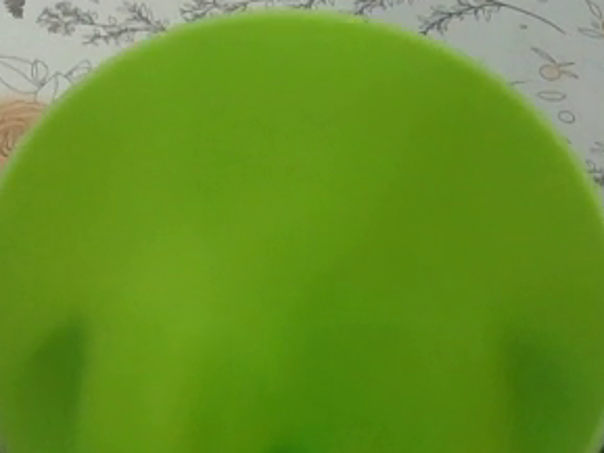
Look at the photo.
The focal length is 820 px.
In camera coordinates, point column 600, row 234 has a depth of 10.7 centimetres.
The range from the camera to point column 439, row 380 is 14.6 centimetres.
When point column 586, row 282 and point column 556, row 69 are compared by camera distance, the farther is point column 556, row 69.
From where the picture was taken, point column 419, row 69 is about 12.0 centimetres away.
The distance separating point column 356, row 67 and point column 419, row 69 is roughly 0.9 centimetres.
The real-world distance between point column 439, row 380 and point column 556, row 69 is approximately 22.7 centimetres.
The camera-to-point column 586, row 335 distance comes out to 10.9 centimetres.
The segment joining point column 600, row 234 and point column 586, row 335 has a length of 1.4 centimetres.
